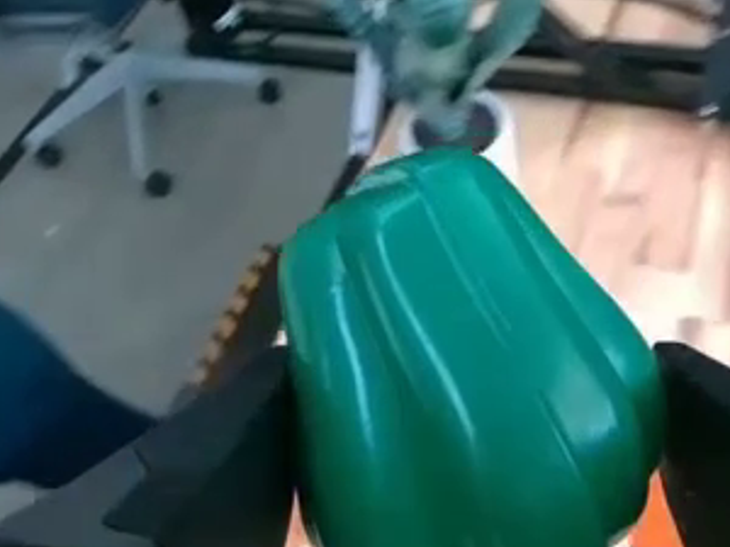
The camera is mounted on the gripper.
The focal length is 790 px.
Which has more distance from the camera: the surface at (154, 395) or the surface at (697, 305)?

The surface at (154, 395).

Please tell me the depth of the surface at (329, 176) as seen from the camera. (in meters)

1.96 m.

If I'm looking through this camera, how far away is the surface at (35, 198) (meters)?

2.17 m.

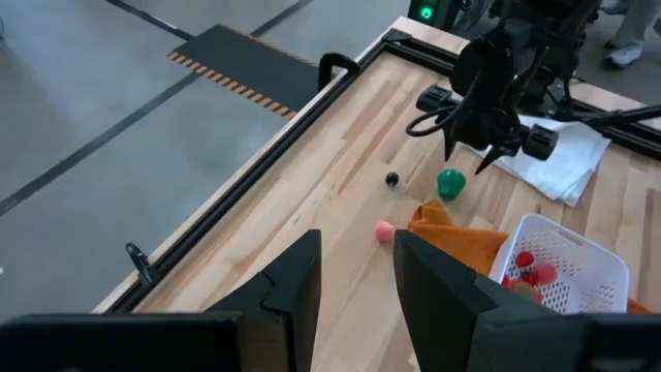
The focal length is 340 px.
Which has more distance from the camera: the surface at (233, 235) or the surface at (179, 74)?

The surface at (179, 74).

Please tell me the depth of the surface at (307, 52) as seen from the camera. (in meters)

2.35 m.

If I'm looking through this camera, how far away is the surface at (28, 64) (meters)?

2.12 m.

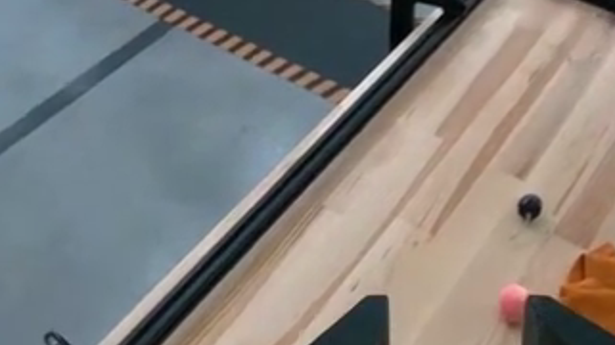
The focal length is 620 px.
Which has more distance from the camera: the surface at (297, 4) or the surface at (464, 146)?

The surface at (297, 4).

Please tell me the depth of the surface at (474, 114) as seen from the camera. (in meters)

0.70 m.

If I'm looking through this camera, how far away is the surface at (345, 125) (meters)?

0.69 m.

